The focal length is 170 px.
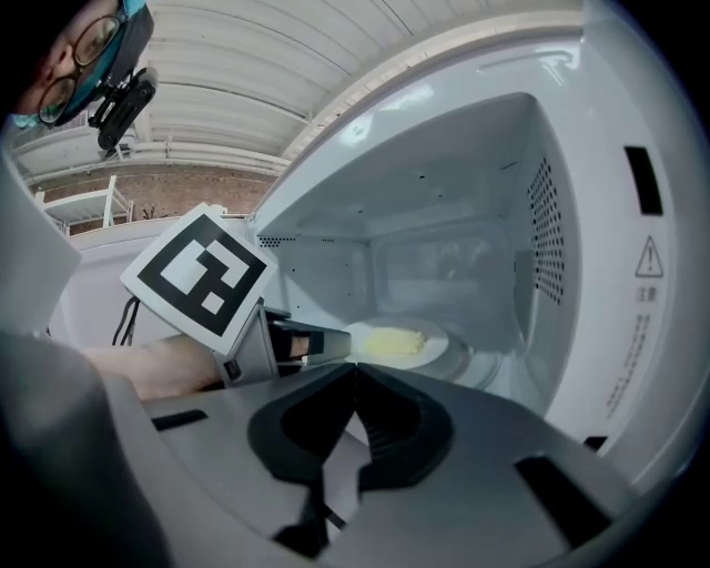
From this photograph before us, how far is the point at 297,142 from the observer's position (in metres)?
1.597

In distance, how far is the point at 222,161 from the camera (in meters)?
1.393

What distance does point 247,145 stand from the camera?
162.8 cm

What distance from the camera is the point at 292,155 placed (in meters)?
1.983

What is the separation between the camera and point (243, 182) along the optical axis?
174.9 centimetres

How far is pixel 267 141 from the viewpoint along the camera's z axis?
165.5cm

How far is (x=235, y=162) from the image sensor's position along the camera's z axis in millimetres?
1498

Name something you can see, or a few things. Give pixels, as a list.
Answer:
- slatted ceiling (279,68)
- warning triangle (649,261)
- brick wall (168,183)

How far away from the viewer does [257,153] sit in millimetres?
1520
